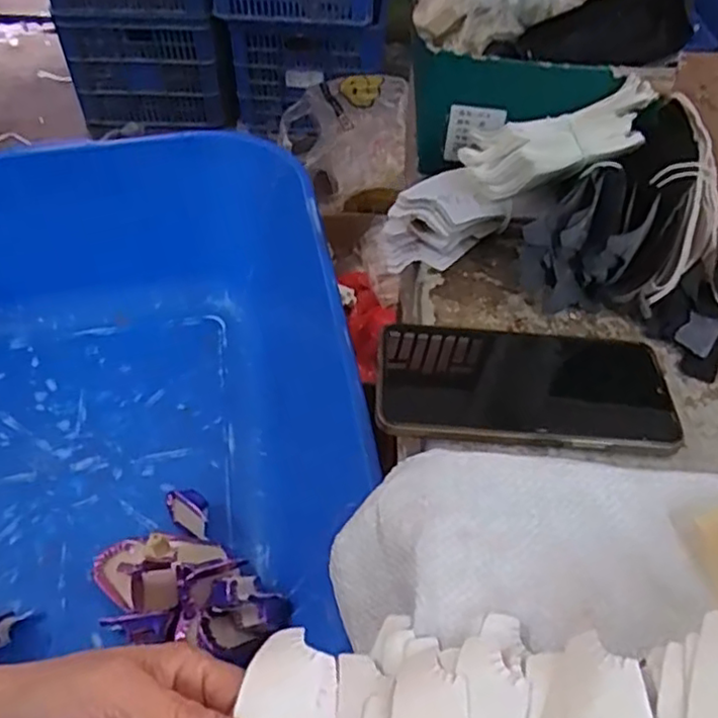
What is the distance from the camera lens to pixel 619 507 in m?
0.330

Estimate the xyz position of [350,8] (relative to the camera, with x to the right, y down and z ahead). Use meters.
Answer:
(-0.024, -0.958, 1.829)

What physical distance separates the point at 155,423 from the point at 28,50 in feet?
7.092

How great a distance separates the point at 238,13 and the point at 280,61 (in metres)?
0.161

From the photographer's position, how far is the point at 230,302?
0.764 meters

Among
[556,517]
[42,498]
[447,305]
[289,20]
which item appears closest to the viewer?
[556,517]

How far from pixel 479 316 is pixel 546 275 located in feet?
0.159

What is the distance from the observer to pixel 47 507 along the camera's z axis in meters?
0.607

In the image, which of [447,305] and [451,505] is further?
[447,305]

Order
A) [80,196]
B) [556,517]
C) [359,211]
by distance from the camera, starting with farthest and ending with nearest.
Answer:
[359,211], [80,196], [556,517]

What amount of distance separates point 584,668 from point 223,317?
59.3 centimetres

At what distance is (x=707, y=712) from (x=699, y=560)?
0.102 m

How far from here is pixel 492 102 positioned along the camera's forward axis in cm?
49.0

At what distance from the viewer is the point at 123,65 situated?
1.868m

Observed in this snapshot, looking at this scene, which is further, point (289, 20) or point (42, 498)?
point (289, 20)

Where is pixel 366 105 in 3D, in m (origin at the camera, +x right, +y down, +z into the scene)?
(0.013, -0.439, 1.160)

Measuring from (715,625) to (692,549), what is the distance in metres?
0.080

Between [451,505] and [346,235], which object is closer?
[451,505]

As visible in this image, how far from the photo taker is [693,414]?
38.3 centimetres

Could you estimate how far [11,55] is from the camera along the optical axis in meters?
2.281

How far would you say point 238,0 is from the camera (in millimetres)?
1794

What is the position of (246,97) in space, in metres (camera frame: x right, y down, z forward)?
(-0.331, -0.767, 1.962)

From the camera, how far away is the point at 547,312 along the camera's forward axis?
42.6 cm
